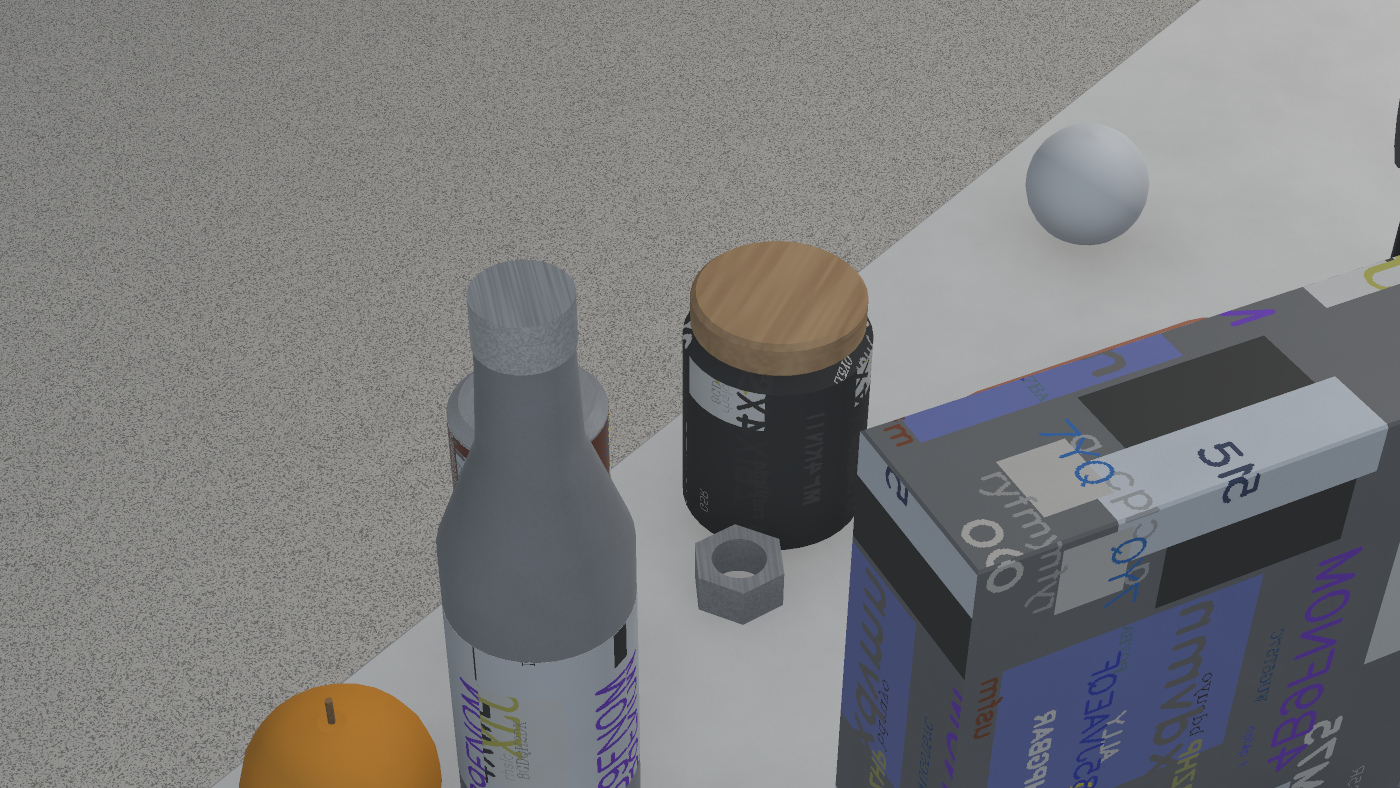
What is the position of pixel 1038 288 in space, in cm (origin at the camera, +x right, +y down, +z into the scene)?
(15.1, -4.7, 98.3)

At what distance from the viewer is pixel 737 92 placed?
221.5cm

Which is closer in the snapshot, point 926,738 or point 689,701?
point 926,738

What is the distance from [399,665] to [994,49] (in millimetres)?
1593

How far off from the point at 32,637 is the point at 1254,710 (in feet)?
3.959

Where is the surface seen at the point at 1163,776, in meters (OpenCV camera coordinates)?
(0.133, 0.110, 0.635)

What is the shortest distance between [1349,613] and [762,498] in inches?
10.27

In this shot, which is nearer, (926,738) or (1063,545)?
(1063,545)

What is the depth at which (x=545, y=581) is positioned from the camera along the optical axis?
0.638 metres

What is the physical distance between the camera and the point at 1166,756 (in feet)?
2.064

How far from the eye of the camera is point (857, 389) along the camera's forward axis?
0.815 metres

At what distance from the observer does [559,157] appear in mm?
2126

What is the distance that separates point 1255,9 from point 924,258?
29.2 cm

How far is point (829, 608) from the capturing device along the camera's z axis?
0.833 metres

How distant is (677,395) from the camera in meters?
1.858

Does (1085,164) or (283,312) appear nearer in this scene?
(1085,164)

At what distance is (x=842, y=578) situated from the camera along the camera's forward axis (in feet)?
2.772
